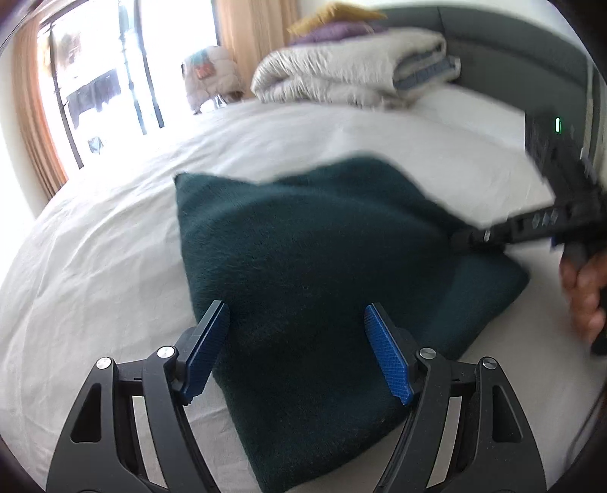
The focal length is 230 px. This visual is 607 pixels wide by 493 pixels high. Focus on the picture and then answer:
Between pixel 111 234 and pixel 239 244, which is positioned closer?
pixel 239 244

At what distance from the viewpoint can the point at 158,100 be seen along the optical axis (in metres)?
1.61

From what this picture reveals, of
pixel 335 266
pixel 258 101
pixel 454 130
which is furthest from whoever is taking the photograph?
pixel 258 101

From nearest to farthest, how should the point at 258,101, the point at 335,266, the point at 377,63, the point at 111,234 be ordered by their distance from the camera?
the point at 335,266, the point at 111,234, the point at 377,63, the point at 258,101

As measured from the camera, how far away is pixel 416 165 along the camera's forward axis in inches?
12.52

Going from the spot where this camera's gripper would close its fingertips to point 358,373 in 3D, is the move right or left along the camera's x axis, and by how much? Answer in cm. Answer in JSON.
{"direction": "right", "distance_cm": 3.3}

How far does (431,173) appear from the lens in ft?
0.97

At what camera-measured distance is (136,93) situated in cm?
145.7

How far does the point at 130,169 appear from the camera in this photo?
1.756 feet

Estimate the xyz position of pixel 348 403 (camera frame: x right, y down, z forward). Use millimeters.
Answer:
(26, 83, 99)

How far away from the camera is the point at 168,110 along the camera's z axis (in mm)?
1709

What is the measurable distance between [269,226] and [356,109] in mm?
703

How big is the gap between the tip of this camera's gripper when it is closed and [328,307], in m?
0.02

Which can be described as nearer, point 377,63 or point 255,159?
point 255,159

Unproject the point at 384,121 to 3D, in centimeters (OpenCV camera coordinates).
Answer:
(23.1, -32.6, 53.4)

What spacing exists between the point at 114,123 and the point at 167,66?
753 mm

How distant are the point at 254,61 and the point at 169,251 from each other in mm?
2188

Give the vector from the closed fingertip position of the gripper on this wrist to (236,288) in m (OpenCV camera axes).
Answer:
(-0.036, -0.009, 0.002)

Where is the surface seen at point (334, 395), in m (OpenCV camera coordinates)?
(0.019, 0.080, 0.104)

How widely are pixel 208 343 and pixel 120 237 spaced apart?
0.28 m

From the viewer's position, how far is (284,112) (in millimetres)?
720

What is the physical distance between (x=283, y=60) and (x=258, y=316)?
4.117 ft

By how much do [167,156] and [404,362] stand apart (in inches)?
26.73

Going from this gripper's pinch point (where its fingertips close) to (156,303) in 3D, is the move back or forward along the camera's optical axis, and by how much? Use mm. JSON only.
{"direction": "forward", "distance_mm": 44}

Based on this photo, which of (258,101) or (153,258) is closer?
(153,258)

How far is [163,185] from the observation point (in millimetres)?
371

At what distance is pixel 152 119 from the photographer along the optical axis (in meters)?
1.67
